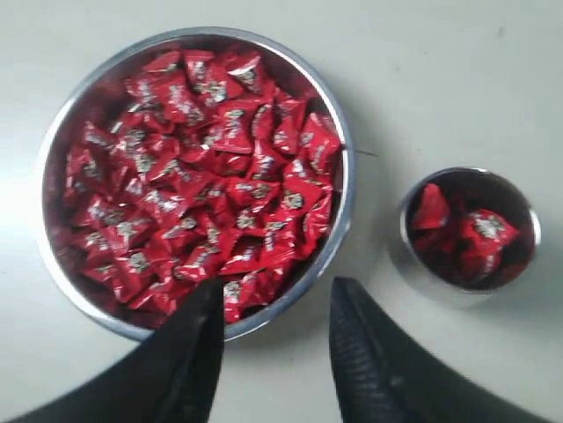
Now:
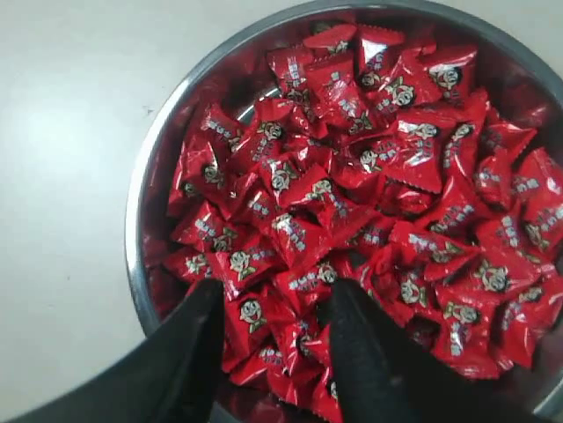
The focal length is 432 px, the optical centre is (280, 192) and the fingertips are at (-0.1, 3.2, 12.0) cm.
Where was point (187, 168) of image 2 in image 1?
[74, 170]
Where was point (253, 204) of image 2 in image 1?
[130, 188]
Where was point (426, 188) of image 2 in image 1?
[242, 151]
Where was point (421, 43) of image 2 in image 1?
[228, 56]
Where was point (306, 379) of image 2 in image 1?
[181, 293]
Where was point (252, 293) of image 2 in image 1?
[137, 248]
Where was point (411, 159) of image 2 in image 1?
[229, 135]
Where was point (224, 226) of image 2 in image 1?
[110, 207]
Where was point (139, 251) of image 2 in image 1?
[48, 237]
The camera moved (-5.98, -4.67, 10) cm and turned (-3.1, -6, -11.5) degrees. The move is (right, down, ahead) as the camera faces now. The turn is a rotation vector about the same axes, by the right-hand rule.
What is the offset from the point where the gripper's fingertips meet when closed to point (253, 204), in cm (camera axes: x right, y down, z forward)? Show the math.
Same point in image 1: (130, 188)
Lens distortion: small
Corrected for the turn = (130, 188) rotated by (3.1, 6, 11.5) degrees = (184, 141)
Parallax in x = 184 - 253 = -69 px
Pixels from centre = 184 - 280 = -96 px
Depth = (focal length * move right - pixels from centre * move ahead) / parallax = (432 * (-5.98) - (-96) * 10) / (-69) = (-2583.36 - (-960)) / (-69) = -1623.36 / (-69) = 23.5 cm
Right of the camera = (x - centre x) * depth / focal length = (253 - 280) * 23.5 / 432 = -1.5 cm
Down from the camera = (y - centre y) * depth / focal length = (204 - 192) * 23.5 / 432 = 0.7 cm
From the fingertips = (right, down, depth) - fingertips = (-1.5, 0.7, 23.5) - (-0.1, 3.2, 12.0) = (-1.4, -2.5, 11.5) cm
Between the fingers? no
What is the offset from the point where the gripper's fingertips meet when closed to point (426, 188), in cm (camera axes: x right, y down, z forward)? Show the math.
Same point in image 1: (242, 151)
Lens distortion: small
Corrected for the turn = (242, 151) rotated by (3.1, 6, 11.5) degrees = (298, 125)
Parallax in x = 298 - 426 = -128 px
Pixels from centre = 298 - 280 = 18 px
Depth = (focal length * move right - pixels from centre * move ahead) / parallax = (432 * (-5.98) - 18 * 10) / (-128) = (-2583.36 - 180) / (-128) = -2763.36 / (-128) = 21.6 cm
Right of the camera = (x - centre x) * depth / focal length = (426 - 280) * 21.6 / 432 = 7.3 cm
Down from the camera = (y - centre y) * depth / focal length = (188 - 192) * 21.6 / 432 = -0.2 cm
From the fingertips = (right, down, depth) - fingertips = (7.3, -0.2, 21.6) - (-0.1, 3.2, 12.0) = (7.4, -3.4, 9.6) cm
Between the fingers? no
